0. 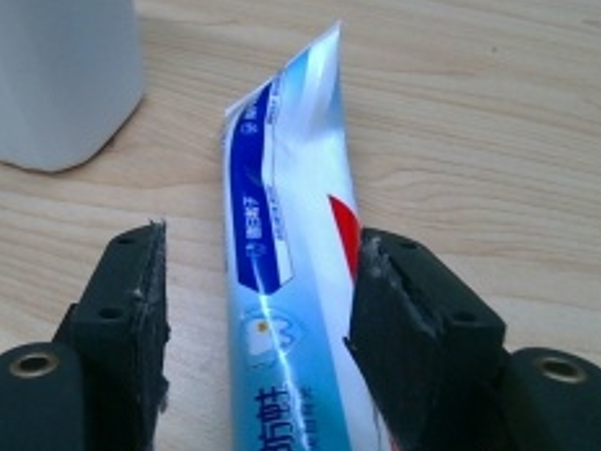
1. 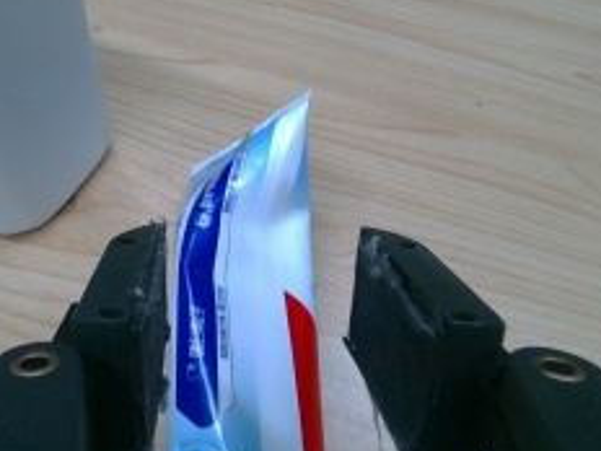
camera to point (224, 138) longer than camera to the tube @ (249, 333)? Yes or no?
yes
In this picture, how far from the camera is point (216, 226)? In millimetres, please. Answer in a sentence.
The camera sees point (216, 226) at a depth of 164 mm.
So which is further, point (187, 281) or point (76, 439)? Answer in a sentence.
Comparing how far point (187, 281) and point (76, 439) are from the camera, the farther is point (187, 281).
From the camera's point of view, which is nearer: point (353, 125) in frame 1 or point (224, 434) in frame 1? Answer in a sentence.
Checking point (353, 125) in frame 1 against point (224, 434) in frame 1, the one with less depth is point (224, 434) in frame 1.
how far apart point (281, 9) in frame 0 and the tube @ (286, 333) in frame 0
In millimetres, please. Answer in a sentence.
The segment joining point (281, 9) in frame 0 and the tube @ (286, 333) in frame 0 has a length of 211 mm.
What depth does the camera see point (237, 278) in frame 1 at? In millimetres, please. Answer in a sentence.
Point (237, 278) in frame 1 appears at a camera distance of 159 mm.
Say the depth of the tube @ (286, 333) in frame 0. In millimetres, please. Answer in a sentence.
From the lens, the tube @ (286, 333) in frame 0 is about 131 mm away.
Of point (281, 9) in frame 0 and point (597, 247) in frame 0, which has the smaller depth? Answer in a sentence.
In the comparison between point (281, 9) in frame 0 and point (597, 247) in frame 0, the closer to the camera is point (597, 247) in frame 0.
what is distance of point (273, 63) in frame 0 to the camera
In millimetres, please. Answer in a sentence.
Point (273, 63) in frame 0 sits 262 mm from the camera.
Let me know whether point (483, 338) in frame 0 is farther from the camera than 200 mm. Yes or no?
no
